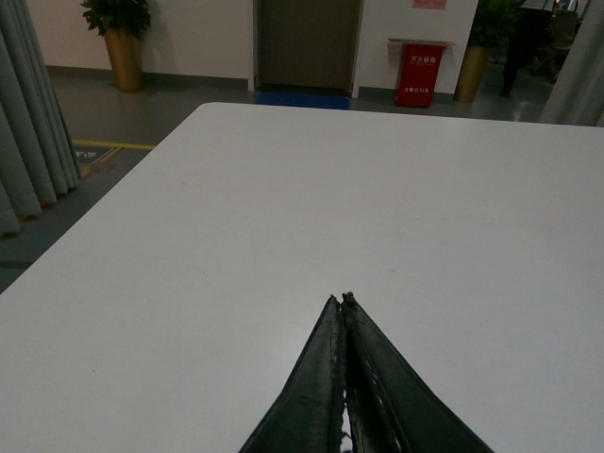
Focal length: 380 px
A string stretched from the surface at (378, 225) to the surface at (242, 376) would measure 19.9 centimetres.
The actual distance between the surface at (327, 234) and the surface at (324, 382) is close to 26.6 centimetres.
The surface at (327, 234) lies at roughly 33.4 centimetres from the camera.
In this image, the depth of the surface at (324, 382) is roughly 6.9 centimetres.
